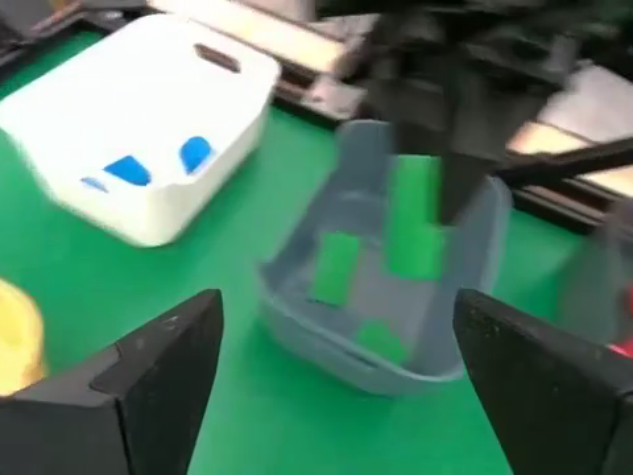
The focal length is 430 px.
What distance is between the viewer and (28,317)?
0.208 m

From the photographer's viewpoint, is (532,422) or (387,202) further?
(387,202)

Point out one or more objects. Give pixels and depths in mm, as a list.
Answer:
- green cylinder (414, 219): 216 mm

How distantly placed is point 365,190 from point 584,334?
206 millimetres

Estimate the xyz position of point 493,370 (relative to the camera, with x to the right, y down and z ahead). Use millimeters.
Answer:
(37, 28, 90)

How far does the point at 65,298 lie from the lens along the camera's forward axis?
0.980 feet

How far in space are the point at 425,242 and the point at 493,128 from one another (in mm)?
60

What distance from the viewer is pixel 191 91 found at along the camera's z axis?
1.372 feet

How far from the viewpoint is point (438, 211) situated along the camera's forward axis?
0.203 meters

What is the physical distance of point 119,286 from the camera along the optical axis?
313 millimetres

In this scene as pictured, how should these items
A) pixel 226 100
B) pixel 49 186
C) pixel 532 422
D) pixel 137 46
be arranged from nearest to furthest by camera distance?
pixel 532 422 < pixel 49 186 < pixel 137 46 < pixel 226 100

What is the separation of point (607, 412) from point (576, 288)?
353 millimetres

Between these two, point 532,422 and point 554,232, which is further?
point 554,232

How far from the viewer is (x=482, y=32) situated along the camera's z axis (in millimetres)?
184

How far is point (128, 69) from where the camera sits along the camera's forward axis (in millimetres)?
370

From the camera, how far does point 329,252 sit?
1.132 ft

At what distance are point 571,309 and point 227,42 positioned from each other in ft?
1.244

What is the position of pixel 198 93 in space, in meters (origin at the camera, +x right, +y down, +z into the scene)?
(-0.117, -0.143, 0.418)
